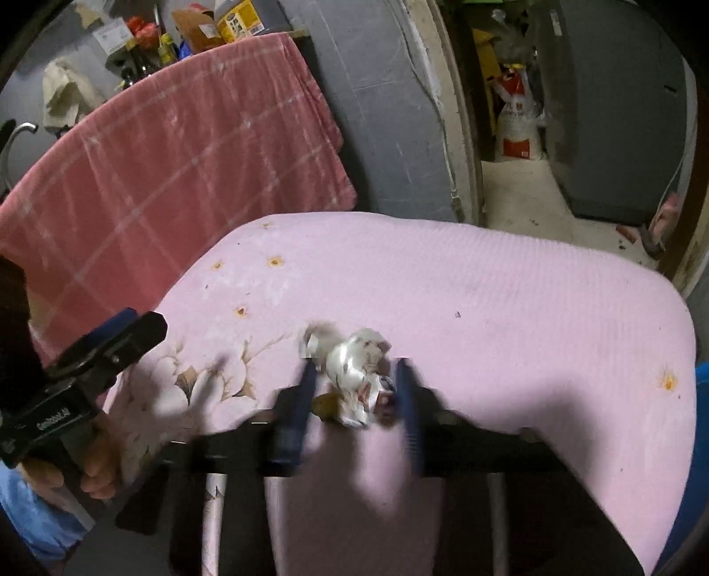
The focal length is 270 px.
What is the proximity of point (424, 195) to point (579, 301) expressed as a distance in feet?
1.803

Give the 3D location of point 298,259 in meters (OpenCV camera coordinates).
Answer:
(-0.041, -0.028, 0.207)

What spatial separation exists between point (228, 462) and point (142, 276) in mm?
299

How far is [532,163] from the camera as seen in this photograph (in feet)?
3.336

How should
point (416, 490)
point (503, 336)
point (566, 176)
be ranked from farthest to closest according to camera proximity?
point (566, 176)
point (503, 336)
point (416, 490)

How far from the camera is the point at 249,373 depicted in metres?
0.159

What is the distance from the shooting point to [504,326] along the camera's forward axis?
11.9 centimetres

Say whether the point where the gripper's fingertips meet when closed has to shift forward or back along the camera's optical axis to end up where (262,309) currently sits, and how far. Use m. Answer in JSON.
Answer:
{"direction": "forward", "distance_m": 0.059}

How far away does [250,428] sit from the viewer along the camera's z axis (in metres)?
0.074

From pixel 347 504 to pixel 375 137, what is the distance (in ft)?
2.029

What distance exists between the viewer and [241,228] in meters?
0.290

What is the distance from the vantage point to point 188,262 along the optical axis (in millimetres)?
309

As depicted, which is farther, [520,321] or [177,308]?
[177,308]

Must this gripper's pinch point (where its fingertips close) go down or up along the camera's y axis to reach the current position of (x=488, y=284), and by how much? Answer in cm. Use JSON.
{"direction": "up", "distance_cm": 4.3}

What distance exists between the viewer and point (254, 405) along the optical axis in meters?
0.140

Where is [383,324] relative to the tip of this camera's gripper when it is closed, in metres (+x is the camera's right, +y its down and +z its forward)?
(0.016, -0.021, 0.018)

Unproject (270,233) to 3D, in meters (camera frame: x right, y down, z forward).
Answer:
(-0.075, -0.057, 0.240)

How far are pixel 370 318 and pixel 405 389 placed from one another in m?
0.062

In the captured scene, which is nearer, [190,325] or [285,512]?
[285,512]

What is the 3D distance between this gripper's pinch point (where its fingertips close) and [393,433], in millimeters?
37

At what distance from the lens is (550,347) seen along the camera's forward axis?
101 mm

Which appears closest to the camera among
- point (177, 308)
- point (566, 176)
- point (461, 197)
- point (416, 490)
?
point (416, 490)

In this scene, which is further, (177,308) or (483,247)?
(177,308)

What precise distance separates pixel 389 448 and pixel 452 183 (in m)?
0.578

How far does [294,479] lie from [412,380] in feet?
0.237

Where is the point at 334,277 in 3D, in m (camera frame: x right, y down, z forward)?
(-0.011, -0.012, 0.184)

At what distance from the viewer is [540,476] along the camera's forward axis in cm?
4.7
